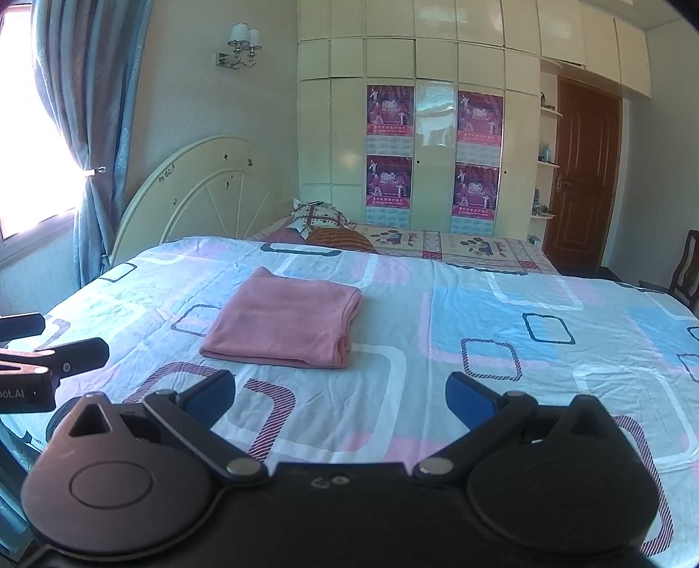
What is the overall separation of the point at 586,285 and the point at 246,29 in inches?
77.88

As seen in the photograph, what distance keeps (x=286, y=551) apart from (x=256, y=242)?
3.417 ft

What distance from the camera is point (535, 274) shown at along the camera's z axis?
812 mm

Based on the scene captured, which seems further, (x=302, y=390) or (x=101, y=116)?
(x=101, y=116)

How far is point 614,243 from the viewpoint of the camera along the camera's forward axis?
2.67 metres

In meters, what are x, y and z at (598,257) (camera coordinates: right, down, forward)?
(2.922, -0.472, 2.862)

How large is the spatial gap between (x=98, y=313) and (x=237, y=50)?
1.57 metres

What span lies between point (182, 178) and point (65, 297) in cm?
75.5

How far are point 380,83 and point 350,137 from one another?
1.809 feet

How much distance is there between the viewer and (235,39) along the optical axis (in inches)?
49.96

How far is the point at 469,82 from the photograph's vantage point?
2.08 metres

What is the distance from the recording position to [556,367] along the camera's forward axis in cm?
47.4

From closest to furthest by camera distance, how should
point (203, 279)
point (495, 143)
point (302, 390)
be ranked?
point (302, 390)
point (203, 279)
point (495, 143)

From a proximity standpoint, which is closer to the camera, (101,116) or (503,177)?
(101,116)

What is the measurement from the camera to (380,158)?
2567mm

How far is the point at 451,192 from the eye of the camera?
8.417ft

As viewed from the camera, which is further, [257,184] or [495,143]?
[495,143]

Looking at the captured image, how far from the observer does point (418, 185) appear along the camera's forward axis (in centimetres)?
260.2

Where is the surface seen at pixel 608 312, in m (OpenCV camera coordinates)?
(0.664, 0.034, 0.614)

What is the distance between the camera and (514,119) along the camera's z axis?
2.14 metres

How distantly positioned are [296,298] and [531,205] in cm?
265.5

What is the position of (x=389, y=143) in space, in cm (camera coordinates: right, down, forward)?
(38.6, -130.0, 249.1)

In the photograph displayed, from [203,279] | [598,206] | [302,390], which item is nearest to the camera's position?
[302,390]
